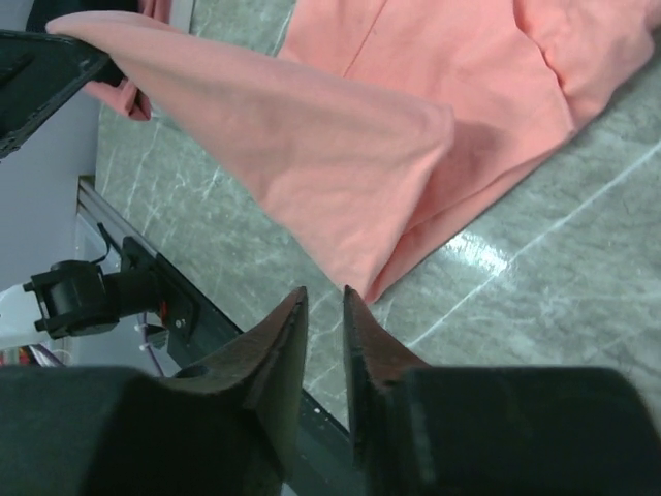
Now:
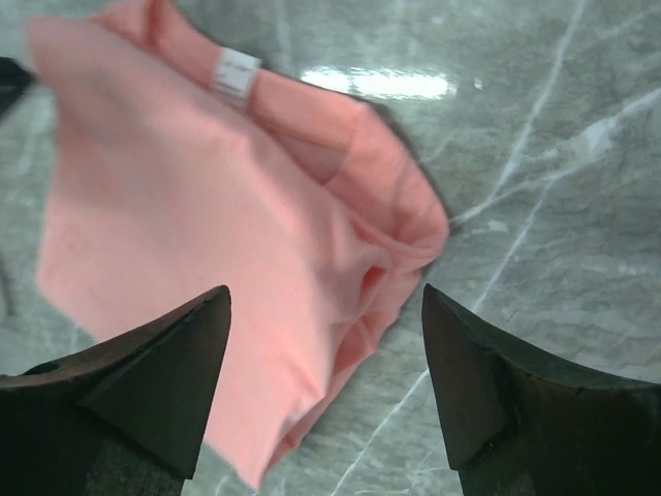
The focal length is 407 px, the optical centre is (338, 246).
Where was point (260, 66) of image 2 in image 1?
out of view
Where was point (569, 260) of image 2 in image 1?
out of view
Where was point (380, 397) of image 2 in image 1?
[544, 209]
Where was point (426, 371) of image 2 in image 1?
[612, 181]
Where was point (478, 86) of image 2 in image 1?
out of view
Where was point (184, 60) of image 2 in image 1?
out of view
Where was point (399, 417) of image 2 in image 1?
[557, 235]
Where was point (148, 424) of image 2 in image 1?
on the gripper
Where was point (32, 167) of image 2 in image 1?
out of view
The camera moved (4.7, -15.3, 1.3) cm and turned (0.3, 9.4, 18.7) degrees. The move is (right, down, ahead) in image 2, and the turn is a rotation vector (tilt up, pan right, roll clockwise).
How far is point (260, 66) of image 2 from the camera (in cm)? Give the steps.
Match in image 1: out of view, so can't triangulate
Estimated depth ~ 22.5 cm
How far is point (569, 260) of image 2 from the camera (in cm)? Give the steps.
Match in image 1: out of view, so can't triangulate
Estimated depth ~ 18.9 cm
